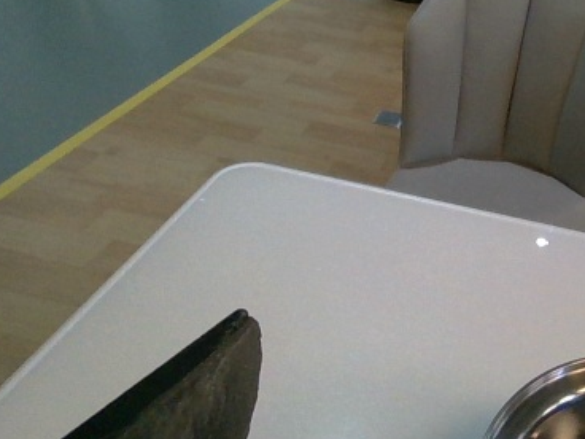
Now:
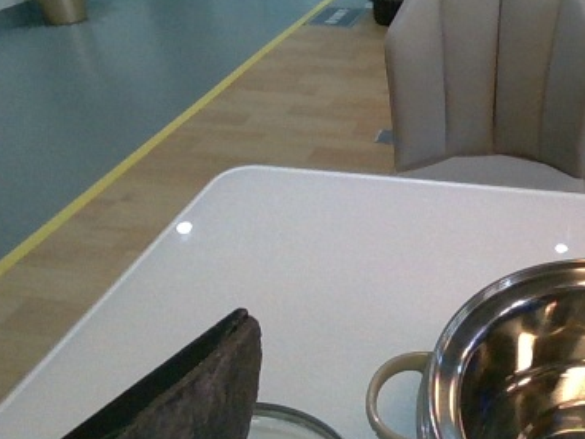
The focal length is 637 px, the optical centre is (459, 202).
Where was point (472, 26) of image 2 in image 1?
[497, 26]
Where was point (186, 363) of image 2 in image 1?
on the gripper
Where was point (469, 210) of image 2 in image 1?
[489, 241]
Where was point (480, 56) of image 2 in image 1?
[501, 58]
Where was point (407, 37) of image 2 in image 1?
[429, 30]
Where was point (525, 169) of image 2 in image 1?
[532, 180]
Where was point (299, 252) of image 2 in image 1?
[305, 270]
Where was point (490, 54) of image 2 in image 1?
[511, 57]
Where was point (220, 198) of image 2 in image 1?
[222, 195]
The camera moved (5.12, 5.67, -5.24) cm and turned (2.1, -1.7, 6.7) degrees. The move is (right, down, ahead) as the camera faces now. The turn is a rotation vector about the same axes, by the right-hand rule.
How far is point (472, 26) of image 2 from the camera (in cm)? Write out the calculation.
In image 1: (497, 26)
Lens distortion: small
Corrected for the turn = (497, 26) rotated by (-2.1, 1.7, -6.7) degrees = (496, 46)
Disparity in x = 496 − 472 = 24 px
Pixels from centre = 496 − 459 = 37 px
Depth = (focal length × move right − pixels from centre × move ahead) ÷ disparity = (637 × 5.12 − 37 × (-5.24)) ÷ 24 = (3261.44 − (-193.88)) ÷ 24 = 3455.32 ÷ 24 = 144.0 cm
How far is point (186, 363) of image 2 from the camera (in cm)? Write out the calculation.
In image 1: it moves with the camera, so can't triangulate
Depth ≈ 8.4 cm
